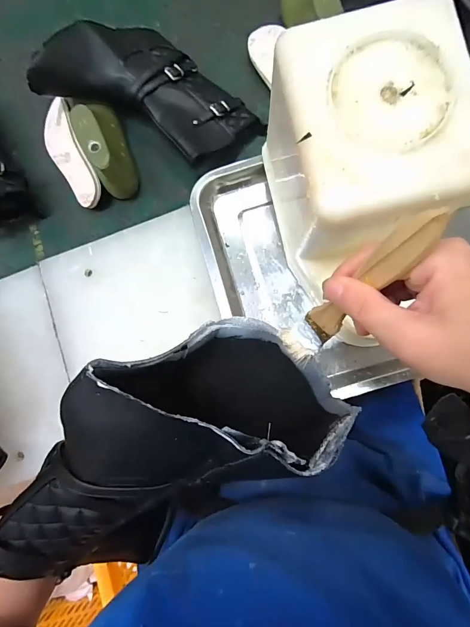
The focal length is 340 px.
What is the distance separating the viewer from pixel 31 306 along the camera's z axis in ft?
1.380

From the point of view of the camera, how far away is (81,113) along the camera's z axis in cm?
41.0

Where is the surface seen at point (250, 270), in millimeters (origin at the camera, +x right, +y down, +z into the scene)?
(18, -51, 399)

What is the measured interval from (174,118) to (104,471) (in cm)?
42.8

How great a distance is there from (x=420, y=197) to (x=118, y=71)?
16.22 inches

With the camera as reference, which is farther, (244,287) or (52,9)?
(52,9)

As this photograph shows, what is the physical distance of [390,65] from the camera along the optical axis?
233 millimetres

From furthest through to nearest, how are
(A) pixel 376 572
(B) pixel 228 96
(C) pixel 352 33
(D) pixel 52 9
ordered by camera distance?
(D) pixel 52 9, (B) pixel 228 96, (C) pixel 352 33, (A) pixel 376 572

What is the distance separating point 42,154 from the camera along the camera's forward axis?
19.32 inches

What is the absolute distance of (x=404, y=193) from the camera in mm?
230

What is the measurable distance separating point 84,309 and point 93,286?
0.099 feet

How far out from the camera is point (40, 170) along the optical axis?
1.600 ft

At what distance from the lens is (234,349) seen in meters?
0.352

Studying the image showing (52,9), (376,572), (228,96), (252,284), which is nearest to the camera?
(376,572)

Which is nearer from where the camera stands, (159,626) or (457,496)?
(159,626)

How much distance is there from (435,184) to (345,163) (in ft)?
0.203

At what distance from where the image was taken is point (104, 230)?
1.561ft

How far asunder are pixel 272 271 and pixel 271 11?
413 millimetres

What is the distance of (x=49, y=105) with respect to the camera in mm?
500

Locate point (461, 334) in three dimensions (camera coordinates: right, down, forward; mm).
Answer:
(102, 10, 152)

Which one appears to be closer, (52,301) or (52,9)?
(52,301)

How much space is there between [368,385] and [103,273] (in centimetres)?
33.4

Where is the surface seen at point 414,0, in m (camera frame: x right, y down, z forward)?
(0.128, -0.224, 0.241)
